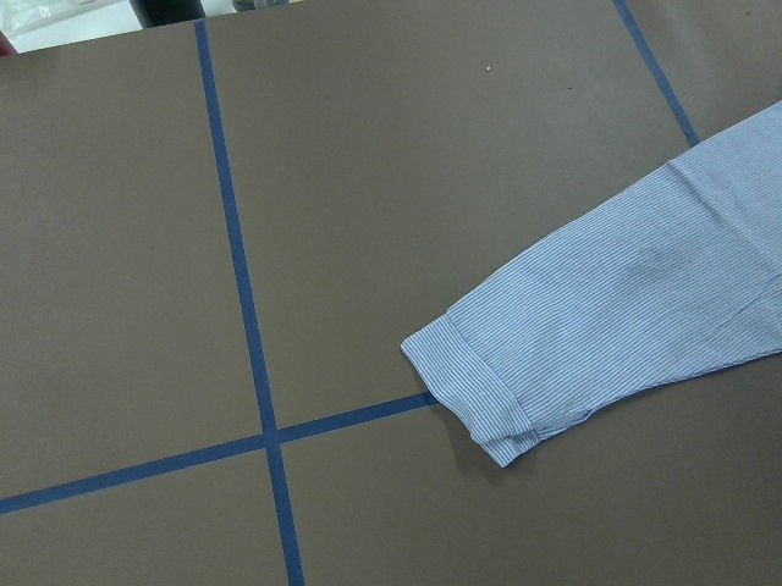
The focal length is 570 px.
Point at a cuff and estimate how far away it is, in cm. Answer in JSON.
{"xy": [457, 377], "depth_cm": 41.0}
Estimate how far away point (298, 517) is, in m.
0.38
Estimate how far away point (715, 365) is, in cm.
41.9
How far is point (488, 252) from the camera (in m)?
0.45
